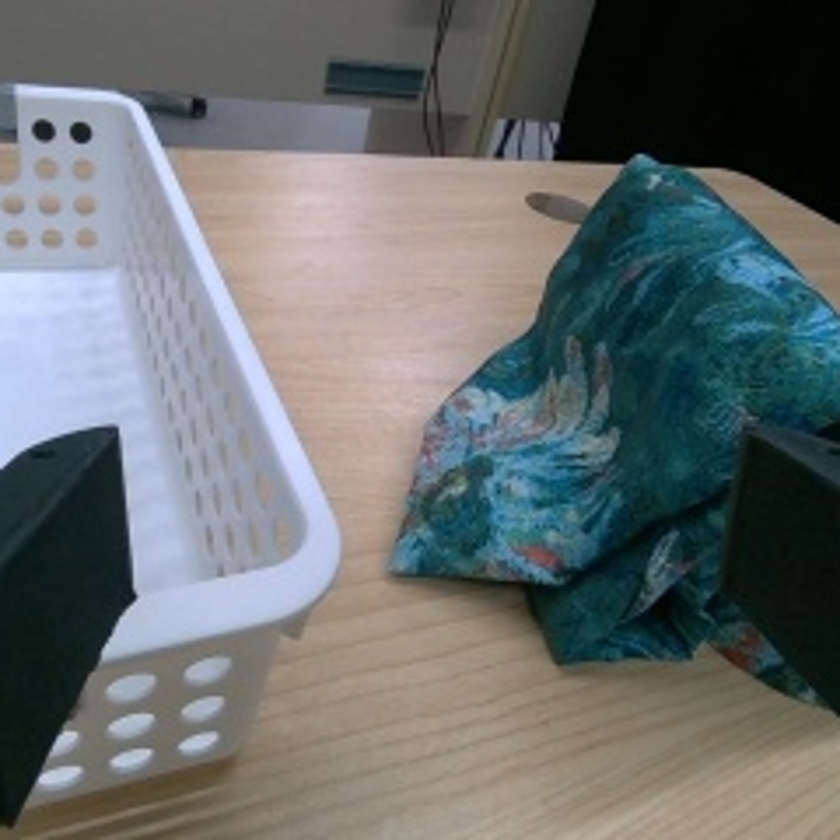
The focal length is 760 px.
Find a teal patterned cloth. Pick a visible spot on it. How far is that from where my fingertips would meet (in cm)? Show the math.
Where the fingertips would meet: pixel (412, 463), depth ≈ 11.2 cm
Teal patterned cloth: pixel (684, 341), depth ≈ 19.0 cm
Forward = object depth - fingertip depth = 19.0 - 11.2 = 7.8 cm
Right of the fingertips ≈ 7.6 cm
Down from the fingertips ≈ -2.6 cm
Total distance = √(forward² + right² + down²) = √(7.8² + 7.6² + (-2.6)²) = 11.2 cm
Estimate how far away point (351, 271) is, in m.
0.376
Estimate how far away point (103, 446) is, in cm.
8.8
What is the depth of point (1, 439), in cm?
24.1
